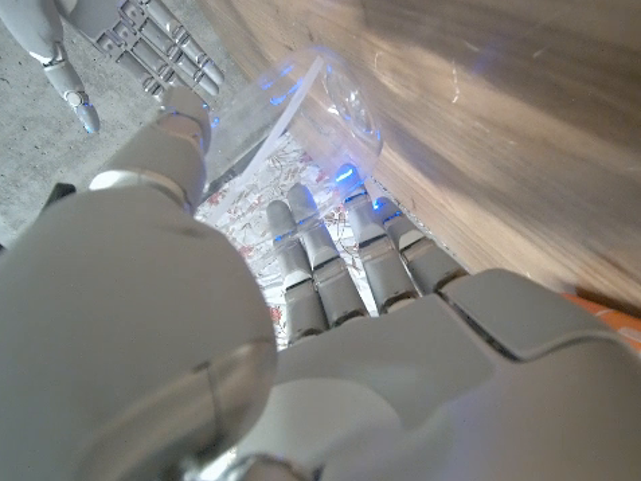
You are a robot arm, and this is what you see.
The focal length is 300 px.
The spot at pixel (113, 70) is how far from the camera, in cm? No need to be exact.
approximately 74 cm

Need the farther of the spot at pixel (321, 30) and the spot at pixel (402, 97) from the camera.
the spot at pixel (321, 30)

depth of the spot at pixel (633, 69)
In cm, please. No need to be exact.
approximately 6 cm

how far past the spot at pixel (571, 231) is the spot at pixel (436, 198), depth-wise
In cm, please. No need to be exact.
approximately 10 cm

